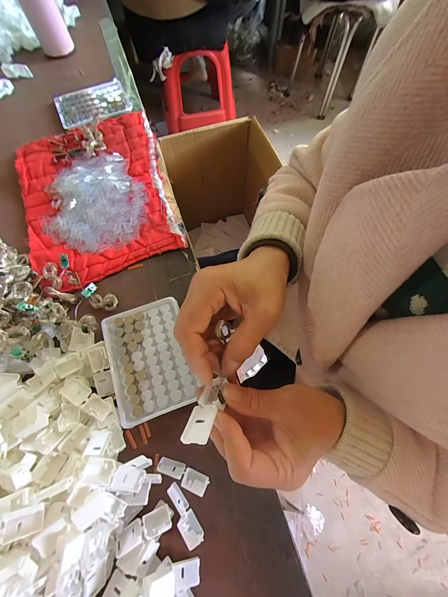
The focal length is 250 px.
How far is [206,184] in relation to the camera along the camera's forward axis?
985 mm

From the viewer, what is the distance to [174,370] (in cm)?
29.4

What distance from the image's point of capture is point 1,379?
251mm

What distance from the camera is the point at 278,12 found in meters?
1.501

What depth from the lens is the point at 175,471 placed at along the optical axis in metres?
0.267

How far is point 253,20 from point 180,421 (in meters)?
2.332

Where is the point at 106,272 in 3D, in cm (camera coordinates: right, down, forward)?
(-16.6, -3.7, 35.5)

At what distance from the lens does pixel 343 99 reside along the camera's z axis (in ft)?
5.037

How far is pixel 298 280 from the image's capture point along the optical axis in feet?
0.878

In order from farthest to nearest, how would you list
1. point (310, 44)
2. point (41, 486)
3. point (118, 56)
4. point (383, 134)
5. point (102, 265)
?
point (310, 44) > point (118, 56) > point (102, 265) > point (41, 486) > point (383, 134)

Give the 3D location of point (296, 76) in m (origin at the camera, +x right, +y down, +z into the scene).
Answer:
(0.443, -1.365, 1.545)

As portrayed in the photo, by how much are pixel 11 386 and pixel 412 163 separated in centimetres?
39.6

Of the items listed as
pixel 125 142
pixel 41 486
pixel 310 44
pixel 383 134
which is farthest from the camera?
pixel 310 44

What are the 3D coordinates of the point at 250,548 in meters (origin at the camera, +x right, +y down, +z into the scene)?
(0.027, 0.249, 0.251)

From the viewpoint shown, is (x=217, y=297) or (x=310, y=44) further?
(x=310, y=44)

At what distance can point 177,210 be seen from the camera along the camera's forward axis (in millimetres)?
397

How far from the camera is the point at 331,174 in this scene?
20.6cm

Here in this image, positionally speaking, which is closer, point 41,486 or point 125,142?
point 41,486

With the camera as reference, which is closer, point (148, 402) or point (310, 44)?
point (148, 402)

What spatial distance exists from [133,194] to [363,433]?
0.427m

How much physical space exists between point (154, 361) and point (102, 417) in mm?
76

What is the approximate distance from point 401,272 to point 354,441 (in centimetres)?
14.4

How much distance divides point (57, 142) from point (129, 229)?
8.78 inches
